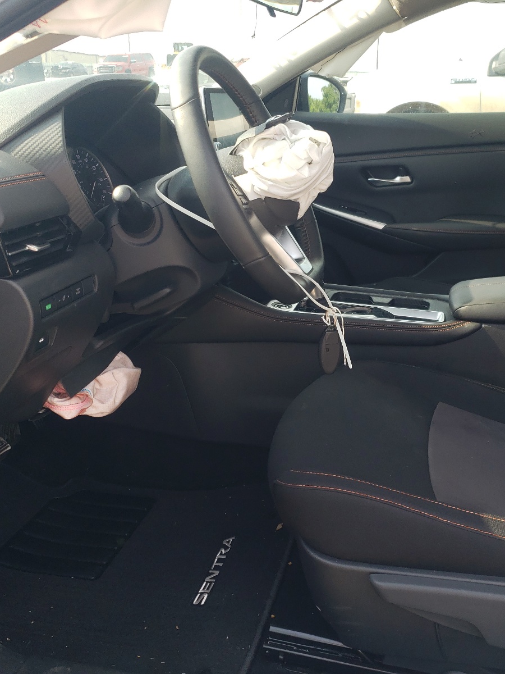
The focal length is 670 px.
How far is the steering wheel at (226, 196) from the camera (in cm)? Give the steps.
Endpoints: (186, 49), (298, 301)
Real size ~ 38.3 cm
Size in pixels = sqrt((298 - 186)**2 + (301 - 49)**2) = 276 px
Depth = focal length * real size / size in pixels = 670 * 38.3 / 276 = 93.0 cm
